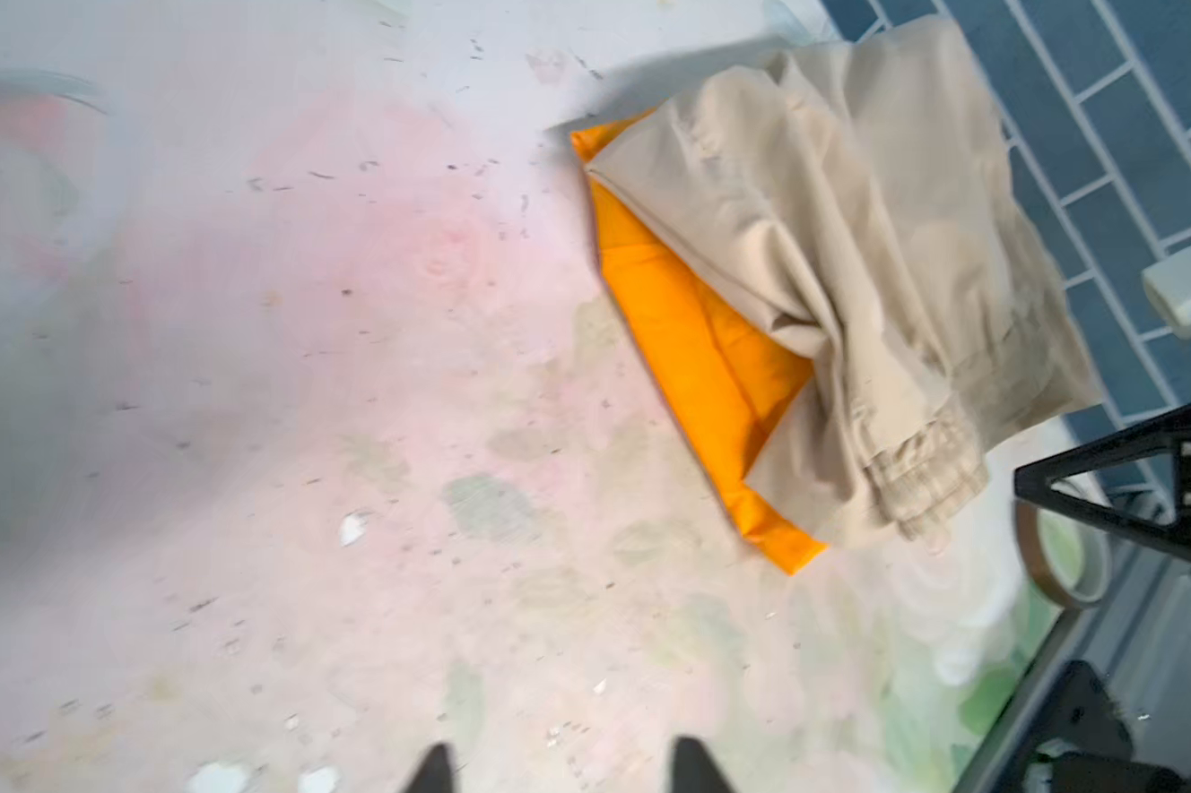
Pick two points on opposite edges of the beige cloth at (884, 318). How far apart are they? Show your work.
Actual size ~ 23.5 cm
Edges: (759, 70), (974, 495)
Size in pixels = sqrt((974 - 759)**2 + (495 - 70)**2) = 476 px
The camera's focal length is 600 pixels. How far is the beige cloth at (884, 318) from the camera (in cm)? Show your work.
Distance from the camera = focal length * actual size / size in pixels = 600 * 23.5 / 476 = 29.6 cm
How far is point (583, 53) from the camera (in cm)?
39.5
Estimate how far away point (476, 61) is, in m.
0.356
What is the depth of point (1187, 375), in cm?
49.4
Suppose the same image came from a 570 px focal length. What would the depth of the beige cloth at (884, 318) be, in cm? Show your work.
Distance from the camera = focal length * actual size / size in pixels = 570 * 23.5 / 476 = 28.1 cm
